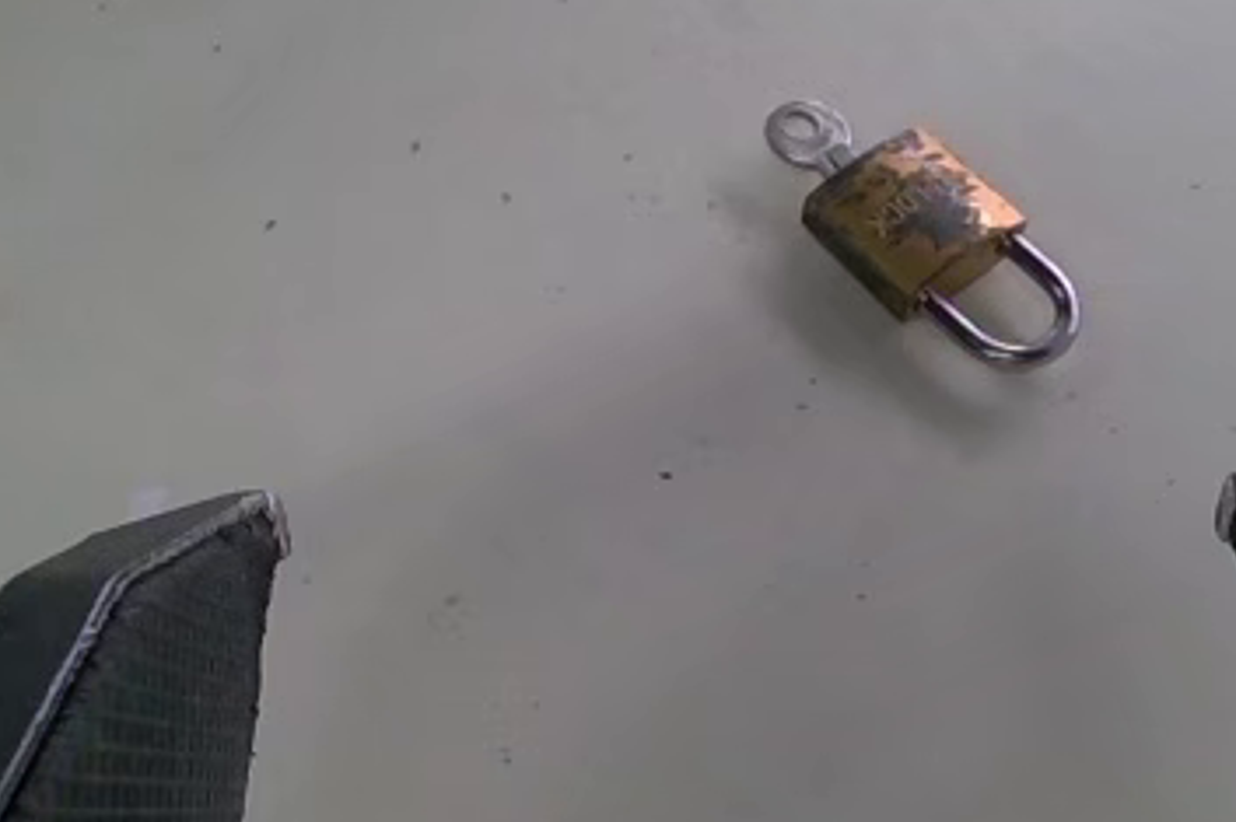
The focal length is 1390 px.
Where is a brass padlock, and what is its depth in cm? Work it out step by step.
Position in the image: (905, 211)
Endpoints: (863, 285), (975, 174)
Span in the image = √((975 − 863)² + (285 − 174)²) = 158 px
Actual span ≈ 2.2 cm
Distance from the camera = focal length × actual span ÷ span in the image = 1390 × 2.2 ÷ 158 = 19.4 cm
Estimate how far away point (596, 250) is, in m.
0.20
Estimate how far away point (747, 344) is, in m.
0.19
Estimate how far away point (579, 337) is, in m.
0.19
